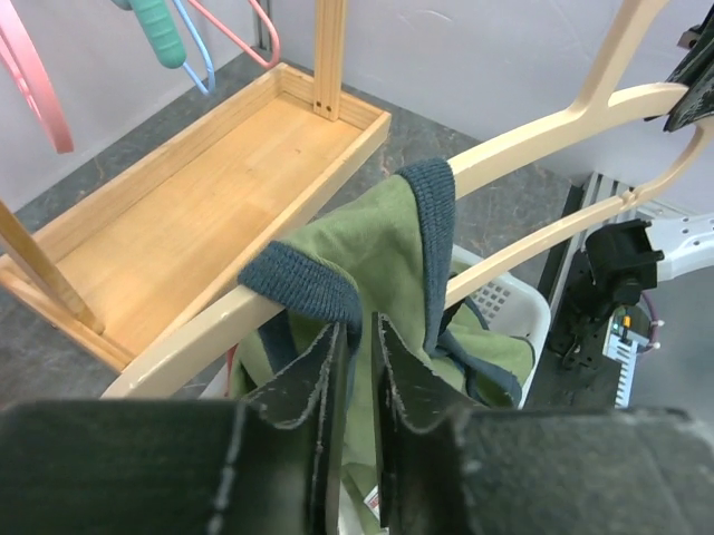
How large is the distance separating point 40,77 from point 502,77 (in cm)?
75.6

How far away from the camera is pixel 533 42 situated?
27.65 inches

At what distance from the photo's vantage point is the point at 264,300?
0.13 m

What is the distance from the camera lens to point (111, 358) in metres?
0.46

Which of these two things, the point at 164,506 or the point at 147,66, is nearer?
the point at 164,506

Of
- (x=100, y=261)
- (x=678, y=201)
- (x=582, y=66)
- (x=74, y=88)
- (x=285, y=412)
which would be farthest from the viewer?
(x=678, y=201)

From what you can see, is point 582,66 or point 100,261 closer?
point 100,261

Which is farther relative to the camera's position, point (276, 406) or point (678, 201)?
point (678, 201)

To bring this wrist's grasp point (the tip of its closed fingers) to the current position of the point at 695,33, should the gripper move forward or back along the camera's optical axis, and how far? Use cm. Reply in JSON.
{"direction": "forward", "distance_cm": 13.4}

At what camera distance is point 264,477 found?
0.168 feet

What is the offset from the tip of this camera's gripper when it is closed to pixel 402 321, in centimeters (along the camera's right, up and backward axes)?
(1.7, -0.2, -2.1)

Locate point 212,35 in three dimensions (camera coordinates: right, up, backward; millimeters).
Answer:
(-284, 440, -814)

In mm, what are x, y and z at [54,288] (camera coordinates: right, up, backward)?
(-307, -19, -429)

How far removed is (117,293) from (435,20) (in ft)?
2.19

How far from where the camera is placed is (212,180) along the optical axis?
68.2 cm

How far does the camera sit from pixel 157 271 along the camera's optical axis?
580mm

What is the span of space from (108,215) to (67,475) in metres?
0.67

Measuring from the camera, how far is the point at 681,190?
76.5 centimetres

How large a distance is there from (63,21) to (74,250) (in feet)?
0.99

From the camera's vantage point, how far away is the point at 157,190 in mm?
656

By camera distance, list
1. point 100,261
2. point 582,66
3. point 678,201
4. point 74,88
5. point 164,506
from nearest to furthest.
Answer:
1. point 164,506
2. point 100,261
3. point 74,88
4. point 582,66
5. point 678,201

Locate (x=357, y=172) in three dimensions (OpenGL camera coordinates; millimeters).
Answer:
(-10, 163, -736)

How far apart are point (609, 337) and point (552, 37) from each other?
0.47 m

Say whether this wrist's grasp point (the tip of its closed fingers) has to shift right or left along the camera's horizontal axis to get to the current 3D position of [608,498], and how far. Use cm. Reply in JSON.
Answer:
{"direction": "right", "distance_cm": 1.9}

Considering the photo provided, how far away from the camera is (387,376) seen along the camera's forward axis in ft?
0.31

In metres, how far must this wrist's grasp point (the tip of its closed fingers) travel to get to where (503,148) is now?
0.08

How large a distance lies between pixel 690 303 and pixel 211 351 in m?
0.77
